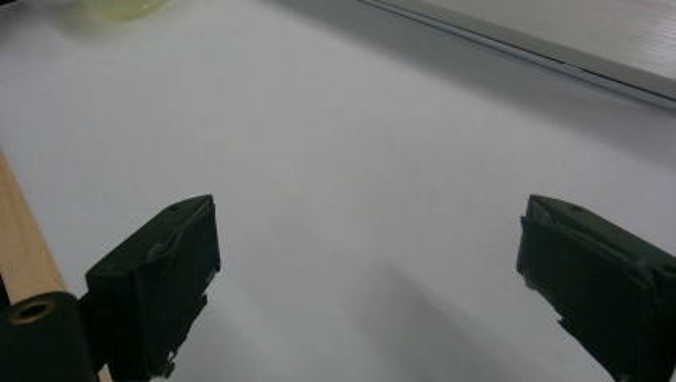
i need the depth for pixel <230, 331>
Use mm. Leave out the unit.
144
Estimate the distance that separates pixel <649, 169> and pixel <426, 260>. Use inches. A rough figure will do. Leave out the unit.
5
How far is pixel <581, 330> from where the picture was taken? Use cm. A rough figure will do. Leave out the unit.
7
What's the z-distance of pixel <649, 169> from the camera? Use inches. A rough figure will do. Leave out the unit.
6
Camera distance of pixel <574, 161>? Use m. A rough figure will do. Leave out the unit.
0.17
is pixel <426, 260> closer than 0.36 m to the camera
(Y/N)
Y
